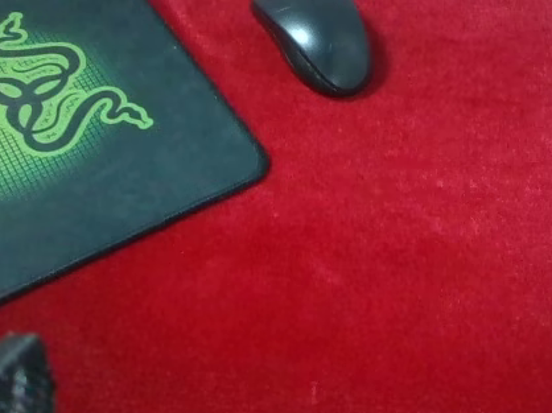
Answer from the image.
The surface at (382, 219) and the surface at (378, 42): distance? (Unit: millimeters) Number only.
148

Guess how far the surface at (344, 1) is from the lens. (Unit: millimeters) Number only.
513

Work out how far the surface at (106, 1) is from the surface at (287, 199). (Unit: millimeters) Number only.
222

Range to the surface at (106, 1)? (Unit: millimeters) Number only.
575

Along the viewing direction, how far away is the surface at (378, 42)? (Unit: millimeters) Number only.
533

